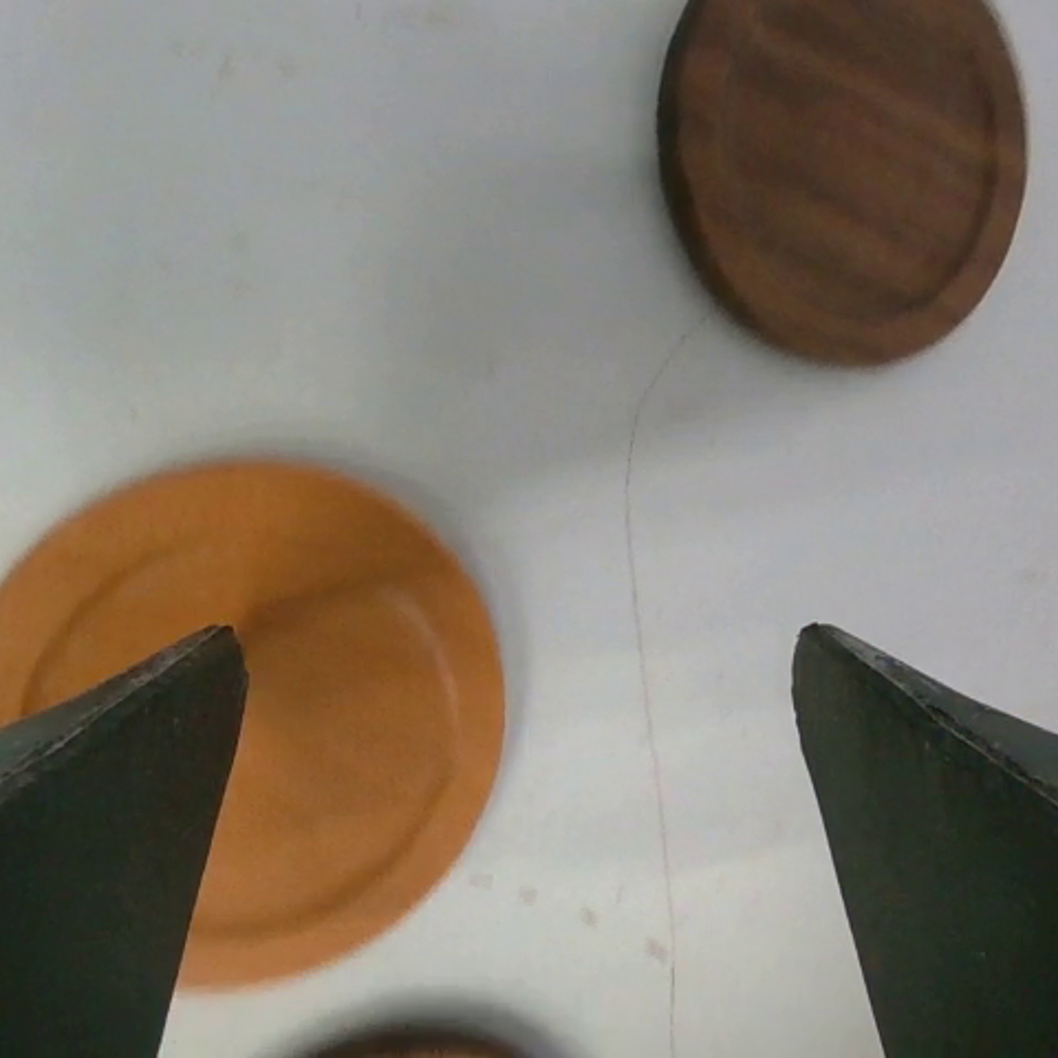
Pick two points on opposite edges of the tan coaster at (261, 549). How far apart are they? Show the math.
Real size ≈ 8.9 cm
Edges: (72, 516), (431, 886)
Size in the image = √((431 − 72)² + (886 − 516)²) = 516 px
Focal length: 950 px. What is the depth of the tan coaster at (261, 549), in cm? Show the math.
Depth = focal length × real size ÷ size in the image = 950 × 8.9 ÷ 516 = 16.4 cm
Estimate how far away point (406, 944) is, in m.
0.177
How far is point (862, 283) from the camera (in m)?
0.190
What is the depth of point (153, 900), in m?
0.114
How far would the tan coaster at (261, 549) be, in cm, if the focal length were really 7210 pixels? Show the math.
Depth = focal length × real size ÷ size in the image = 7210 × 8.9 ÷ 516 = 124.4 cm
